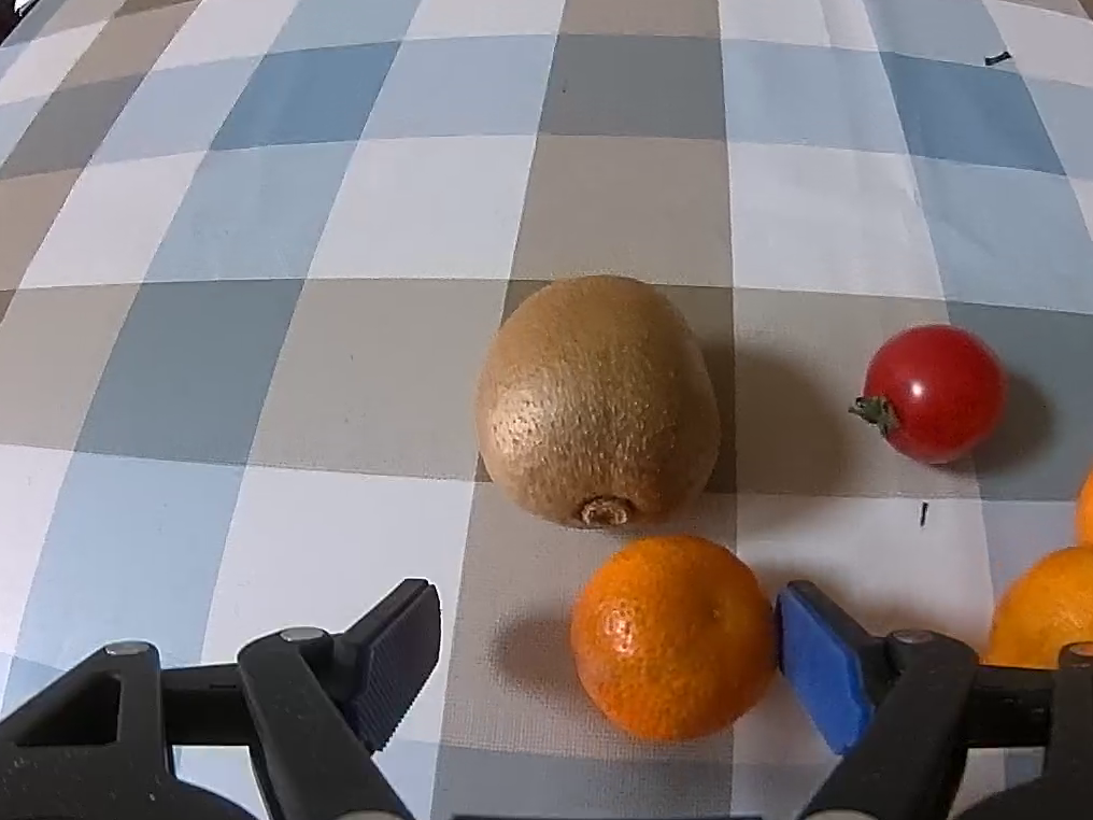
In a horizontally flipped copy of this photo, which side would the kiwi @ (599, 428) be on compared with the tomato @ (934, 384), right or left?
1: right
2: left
1
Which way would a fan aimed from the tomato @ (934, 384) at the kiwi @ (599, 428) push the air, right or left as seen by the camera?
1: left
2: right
1
